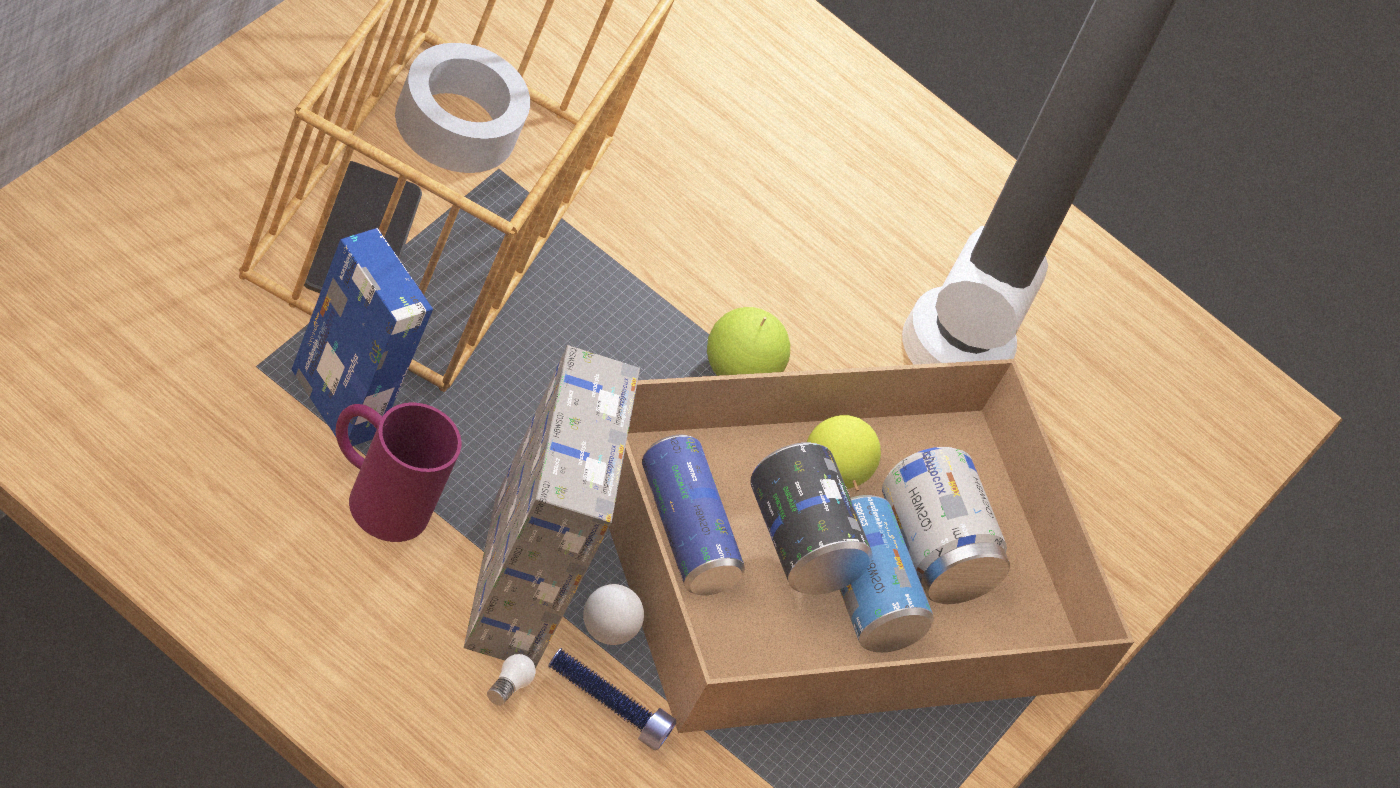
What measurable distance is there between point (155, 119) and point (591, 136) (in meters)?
0.382

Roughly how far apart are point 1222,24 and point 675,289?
5.491ft

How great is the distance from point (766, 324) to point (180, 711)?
0.792m

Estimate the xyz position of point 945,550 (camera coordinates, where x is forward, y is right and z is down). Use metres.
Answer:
(2.944, 0.208, 0.132)

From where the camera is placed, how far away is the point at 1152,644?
3896 mm

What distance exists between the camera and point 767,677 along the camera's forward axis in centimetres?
279.6

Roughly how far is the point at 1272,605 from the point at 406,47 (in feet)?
4.482

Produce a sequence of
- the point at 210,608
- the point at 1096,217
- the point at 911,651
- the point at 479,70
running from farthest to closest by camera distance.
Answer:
1. the point at 1096,217
2. the point at 479,70
3. the point at 911,651
4. the point at 210,608

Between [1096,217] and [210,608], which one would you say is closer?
[210,608]

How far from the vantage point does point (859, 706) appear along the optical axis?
2888 millimetres

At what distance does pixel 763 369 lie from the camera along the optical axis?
303.2cm

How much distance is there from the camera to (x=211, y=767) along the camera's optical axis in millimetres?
3412

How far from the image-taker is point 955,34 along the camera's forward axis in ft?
14.459

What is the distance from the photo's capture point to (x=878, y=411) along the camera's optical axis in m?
3.095

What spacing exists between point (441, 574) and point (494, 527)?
58 millimetres

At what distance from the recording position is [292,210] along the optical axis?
302.0 centimetres

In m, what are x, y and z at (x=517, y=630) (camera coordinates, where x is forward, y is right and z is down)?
(2.784, -0.146, 0.189)

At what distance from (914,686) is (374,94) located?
73.6cm

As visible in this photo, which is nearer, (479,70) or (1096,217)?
(479,70)

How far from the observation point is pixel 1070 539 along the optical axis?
302.0 cm

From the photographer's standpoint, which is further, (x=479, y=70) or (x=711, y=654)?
(x=479, y=70)

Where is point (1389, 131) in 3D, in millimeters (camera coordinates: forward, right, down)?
(4563, 904, -344)

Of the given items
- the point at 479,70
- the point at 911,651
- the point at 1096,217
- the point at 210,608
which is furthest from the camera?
the point at 1096,217
